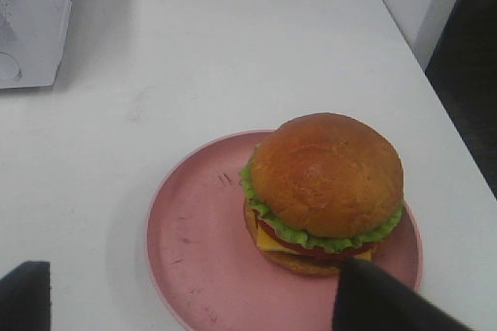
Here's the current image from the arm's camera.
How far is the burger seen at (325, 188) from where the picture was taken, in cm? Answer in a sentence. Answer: It's about 31.9 cm away.
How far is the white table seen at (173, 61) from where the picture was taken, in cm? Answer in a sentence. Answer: It's about 56.1 cm away.
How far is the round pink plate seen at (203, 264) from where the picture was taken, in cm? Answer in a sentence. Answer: It's about 38.3 cm away.
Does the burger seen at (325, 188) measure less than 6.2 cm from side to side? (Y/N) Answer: N.
